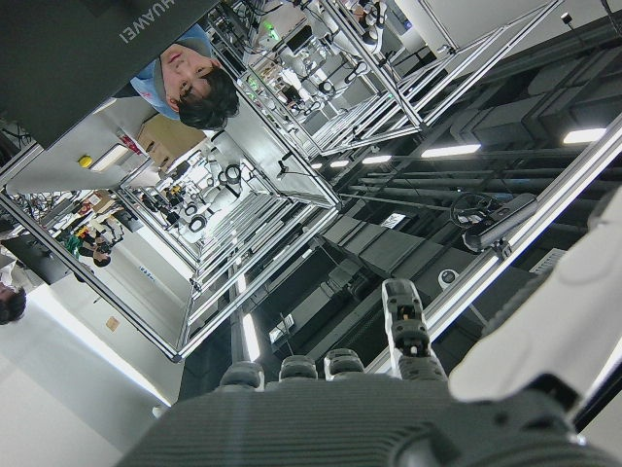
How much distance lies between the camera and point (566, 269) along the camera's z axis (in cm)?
6.8

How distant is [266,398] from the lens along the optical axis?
8.2 cm

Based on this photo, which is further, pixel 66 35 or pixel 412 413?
pixel 66 35

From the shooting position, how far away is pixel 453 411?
6.8cm

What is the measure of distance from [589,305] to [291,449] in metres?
0.050

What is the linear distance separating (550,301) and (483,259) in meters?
0.643

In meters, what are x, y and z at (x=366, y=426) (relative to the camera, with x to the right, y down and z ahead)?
(0.009, 0.032, 0.075)

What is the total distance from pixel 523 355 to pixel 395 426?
0.077 ft

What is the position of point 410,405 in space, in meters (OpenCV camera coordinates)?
(0.017, 0.029, 0.078)

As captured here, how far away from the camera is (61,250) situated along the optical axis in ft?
6.705

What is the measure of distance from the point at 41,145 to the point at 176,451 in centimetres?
79.7

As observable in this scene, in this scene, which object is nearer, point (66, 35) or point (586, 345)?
point (586, 345)

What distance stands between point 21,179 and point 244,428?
8.012 ft

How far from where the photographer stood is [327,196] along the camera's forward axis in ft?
7.634

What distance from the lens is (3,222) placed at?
2.172m

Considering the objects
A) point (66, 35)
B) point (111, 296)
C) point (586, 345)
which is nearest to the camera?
point (586, 345)

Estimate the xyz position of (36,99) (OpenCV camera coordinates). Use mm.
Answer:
(-439, -219, 716)

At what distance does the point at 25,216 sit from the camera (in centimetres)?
206.1

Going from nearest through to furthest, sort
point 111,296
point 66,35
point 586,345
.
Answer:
point 586,345, point 66,35, point 111,296

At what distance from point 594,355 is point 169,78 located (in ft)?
4.498

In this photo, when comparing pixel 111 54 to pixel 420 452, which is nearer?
pixel 420 452

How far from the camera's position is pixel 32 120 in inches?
28.40

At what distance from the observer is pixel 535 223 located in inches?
25.73
